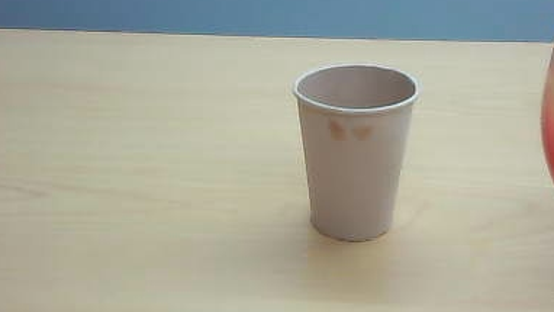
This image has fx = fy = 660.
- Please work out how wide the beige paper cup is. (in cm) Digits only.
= 5.9
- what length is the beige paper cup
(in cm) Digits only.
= 11.2
